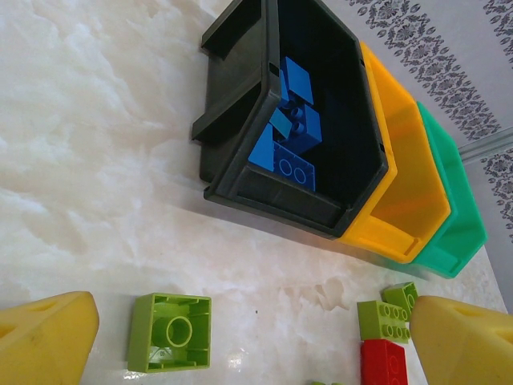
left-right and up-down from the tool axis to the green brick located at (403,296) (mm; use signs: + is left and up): (-144, -146)
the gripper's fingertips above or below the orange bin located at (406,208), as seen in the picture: below
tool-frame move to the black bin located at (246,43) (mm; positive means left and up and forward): (5, 71, 160)
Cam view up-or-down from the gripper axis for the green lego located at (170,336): down
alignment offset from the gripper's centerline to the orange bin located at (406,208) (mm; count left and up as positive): (-157, -82)
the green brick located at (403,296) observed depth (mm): 299
